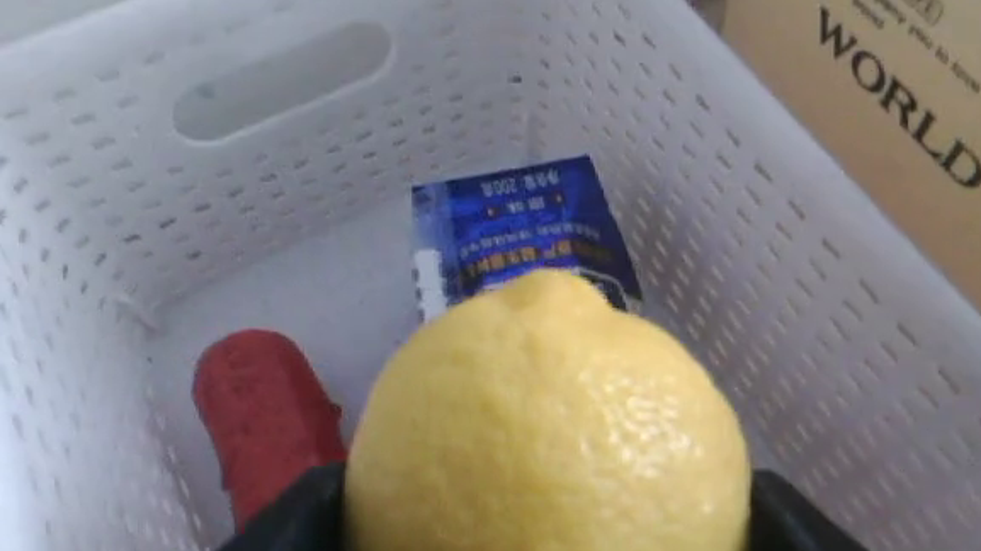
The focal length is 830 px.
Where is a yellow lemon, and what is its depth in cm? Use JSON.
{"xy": [550, 478], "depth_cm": 9.0}
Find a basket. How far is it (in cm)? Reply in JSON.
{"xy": [216, 140], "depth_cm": 20.1}
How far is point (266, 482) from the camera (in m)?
0.182
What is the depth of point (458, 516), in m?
0.091
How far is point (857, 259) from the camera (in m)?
0.149
